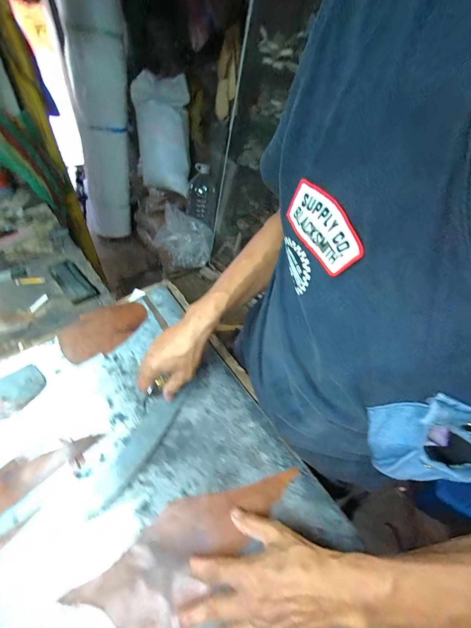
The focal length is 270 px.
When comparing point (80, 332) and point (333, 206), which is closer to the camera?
point (333, 206)

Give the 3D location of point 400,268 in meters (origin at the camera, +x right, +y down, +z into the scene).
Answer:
(0.111, -0.031, 0.180)

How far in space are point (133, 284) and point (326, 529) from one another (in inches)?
67.46

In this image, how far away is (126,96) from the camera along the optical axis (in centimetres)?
170.6

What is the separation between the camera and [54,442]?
0.398 meters

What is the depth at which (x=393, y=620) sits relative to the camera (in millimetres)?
241

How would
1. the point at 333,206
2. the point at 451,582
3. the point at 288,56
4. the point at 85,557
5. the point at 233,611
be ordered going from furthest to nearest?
the point at 288,56, the point at 85,557, the point at 233,611, the point at 451,582, the point at 333,206

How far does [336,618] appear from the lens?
25.3 cm

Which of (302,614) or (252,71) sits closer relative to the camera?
(302,614)

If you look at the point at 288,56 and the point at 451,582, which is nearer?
the point at 451,582

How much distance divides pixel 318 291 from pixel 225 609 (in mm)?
327

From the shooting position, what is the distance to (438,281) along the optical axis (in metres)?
0.160

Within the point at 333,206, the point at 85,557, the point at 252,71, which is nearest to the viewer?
the point at 333,206

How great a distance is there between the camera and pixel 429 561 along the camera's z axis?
25.5 centimetres

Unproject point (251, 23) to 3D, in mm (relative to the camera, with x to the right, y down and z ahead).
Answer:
(67, -1224, 1082)

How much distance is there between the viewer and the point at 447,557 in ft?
0.835

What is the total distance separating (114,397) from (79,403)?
51mm

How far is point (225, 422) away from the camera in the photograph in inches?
16.63

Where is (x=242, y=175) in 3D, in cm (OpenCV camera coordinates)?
(4.4, -86.8, 164.6)

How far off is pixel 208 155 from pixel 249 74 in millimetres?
525

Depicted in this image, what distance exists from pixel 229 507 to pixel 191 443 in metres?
0.094

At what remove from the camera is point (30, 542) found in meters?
0.332

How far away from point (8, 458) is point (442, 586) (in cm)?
50.8
